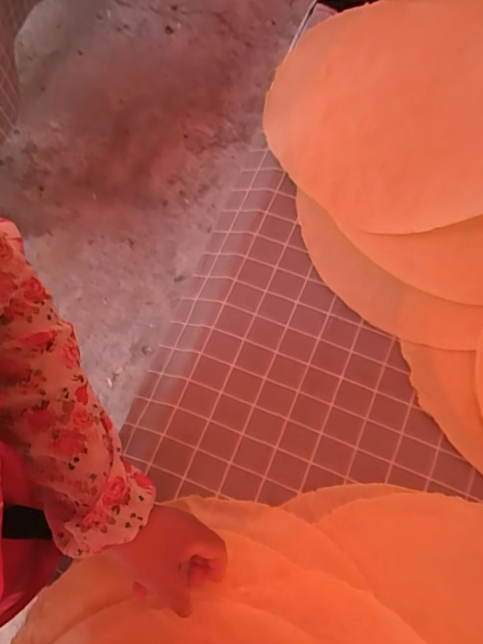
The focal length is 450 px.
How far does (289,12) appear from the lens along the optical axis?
1.943 m

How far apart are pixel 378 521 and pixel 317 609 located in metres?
0.106

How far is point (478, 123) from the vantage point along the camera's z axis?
64.1cm

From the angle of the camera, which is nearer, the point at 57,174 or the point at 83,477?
the point at 83,477

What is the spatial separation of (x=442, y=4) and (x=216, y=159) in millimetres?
886

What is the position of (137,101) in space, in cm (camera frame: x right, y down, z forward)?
(-37.7, -74.8, 164.8)

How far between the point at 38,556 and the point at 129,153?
1.322 m

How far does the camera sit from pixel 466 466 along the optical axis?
48.4 centimetres

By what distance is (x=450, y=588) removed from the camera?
1.408 feet

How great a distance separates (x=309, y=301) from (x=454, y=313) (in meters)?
0.161

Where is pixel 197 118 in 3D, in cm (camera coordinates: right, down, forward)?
(-16.2, -66.0, 159.4)

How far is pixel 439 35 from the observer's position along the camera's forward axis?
2.272 ft

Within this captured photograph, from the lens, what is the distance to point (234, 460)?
0.470 m

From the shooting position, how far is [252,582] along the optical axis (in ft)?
1.341

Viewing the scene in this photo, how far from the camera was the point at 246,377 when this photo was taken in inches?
20.10

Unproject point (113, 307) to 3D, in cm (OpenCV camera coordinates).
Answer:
(-38.9, -3.5, 132.2)

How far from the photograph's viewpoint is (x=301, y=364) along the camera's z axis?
520mm

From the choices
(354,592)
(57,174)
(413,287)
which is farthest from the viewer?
(57,174)

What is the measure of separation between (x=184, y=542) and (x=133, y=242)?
1140 millimetres

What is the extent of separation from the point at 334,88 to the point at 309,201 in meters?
0.165

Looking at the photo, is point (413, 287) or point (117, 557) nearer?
point (117, 557)

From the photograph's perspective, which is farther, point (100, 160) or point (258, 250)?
point (100, 160)

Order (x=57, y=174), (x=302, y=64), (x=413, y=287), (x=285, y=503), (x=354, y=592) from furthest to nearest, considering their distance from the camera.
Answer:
(x=57, y=174), (x=302, y=64), (x=413, y=287), (x=285, y=503), (x=354, y=592)
